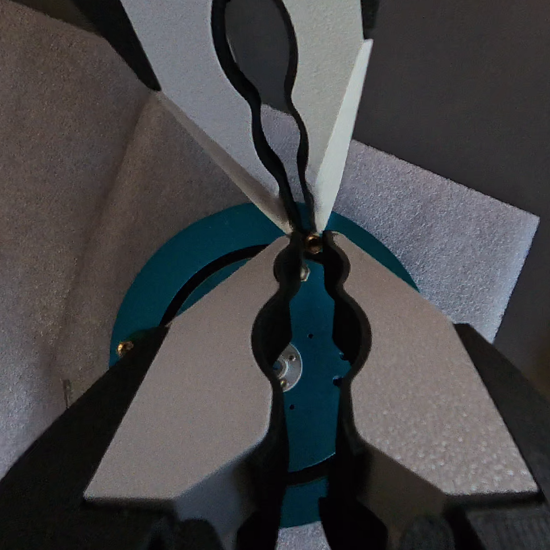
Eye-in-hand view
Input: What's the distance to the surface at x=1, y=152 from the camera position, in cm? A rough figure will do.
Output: I'd estimate 20 cm.
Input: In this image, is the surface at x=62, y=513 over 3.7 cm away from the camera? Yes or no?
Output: Yes.
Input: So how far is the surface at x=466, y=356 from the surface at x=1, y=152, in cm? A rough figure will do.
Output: approx 20 cm
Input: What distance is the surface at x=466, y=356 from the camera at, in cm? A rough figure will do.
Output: The camera is 8 cm from the surface at x=466, y=356.
